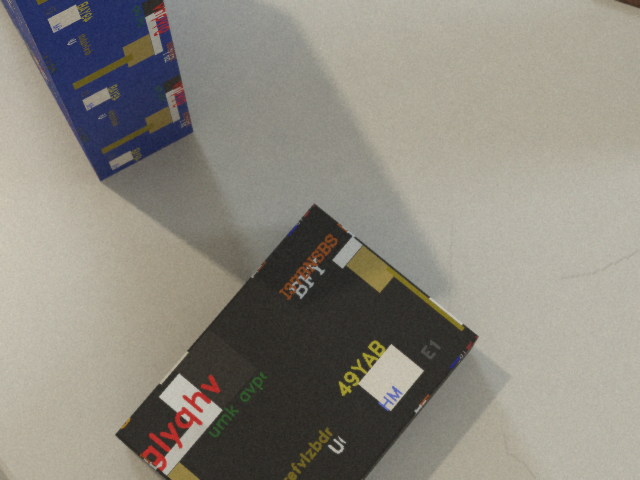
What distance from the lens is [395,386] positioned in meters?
0.477

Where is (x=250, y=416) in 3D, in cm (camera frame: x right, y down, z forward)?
(-2.0, 5.1, 47.5)

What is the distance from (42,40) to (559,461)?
20.9cm

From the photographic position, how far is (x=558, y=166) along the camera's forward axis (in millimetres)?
520

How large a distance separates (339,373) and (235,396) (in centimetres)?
3.1

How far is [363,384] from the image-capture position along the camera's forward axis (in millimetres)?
477

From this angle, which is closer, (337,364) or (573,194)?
(337,364)

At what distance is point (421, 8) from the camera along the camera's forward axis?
0.531 m

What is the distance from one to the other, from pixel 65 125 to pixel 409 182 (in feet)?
0.363

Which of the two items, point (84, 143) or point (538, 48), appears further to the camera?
point (538, 48)

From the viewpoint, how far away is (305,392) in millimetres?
477

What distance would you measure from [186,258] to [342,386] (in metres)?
0.070

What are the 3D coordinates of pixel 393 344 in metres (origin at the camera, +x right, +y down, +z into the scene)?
(0.021, 0.031, 0.480)

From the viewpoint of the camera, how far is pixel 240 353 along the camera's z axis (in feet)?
1.572

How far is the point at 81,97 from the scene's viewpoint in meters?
0.441

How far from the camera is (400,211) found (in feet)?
1.693

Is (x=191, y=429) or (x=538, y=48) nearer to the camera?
(x=191, y=429)

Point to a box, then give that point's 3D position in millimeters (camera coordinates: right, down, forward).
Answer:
[302,368], at (-5, 37, 478)
